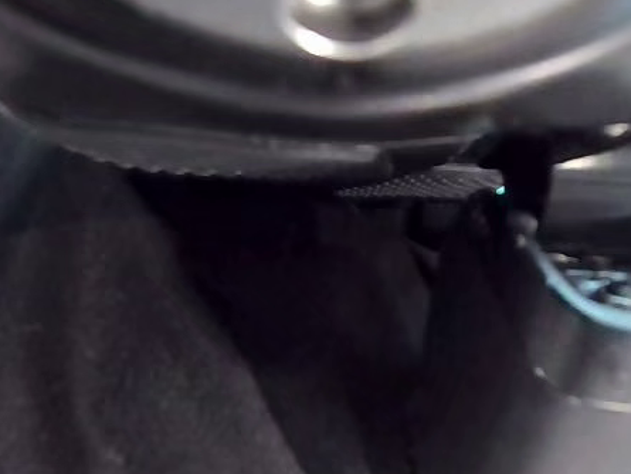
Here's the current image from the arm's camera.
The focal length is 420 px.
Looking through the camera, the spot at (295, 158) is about 62 millimeters away.
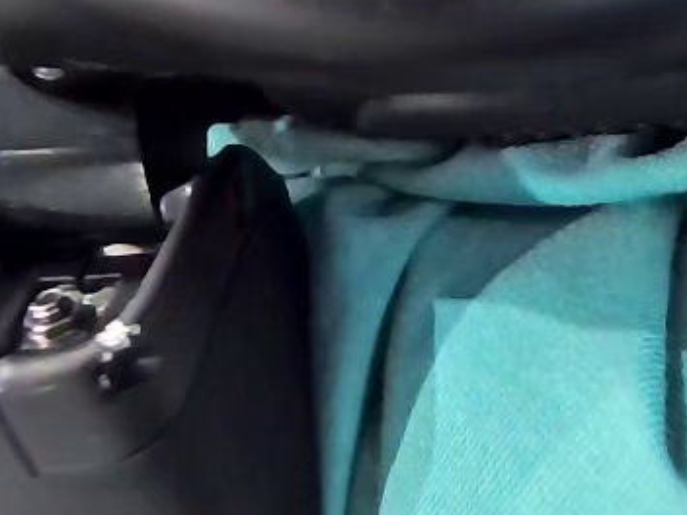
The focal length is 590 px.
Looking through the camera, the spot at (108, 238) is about 68 millimeters away.
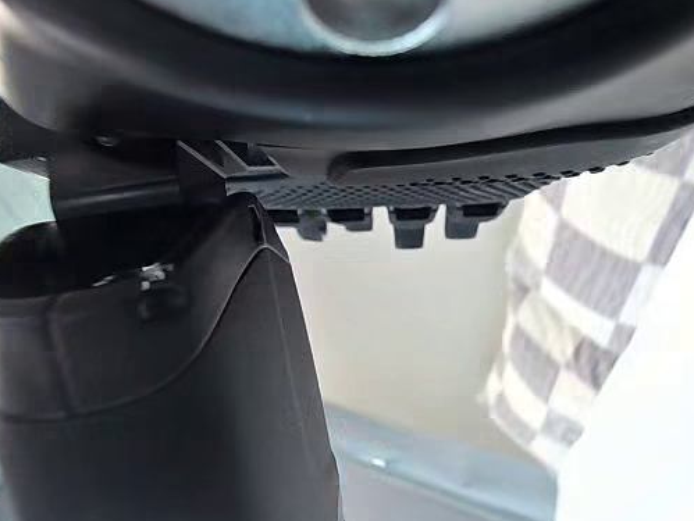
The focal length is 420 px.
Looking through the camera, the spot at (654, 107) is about 60 millimeters away.
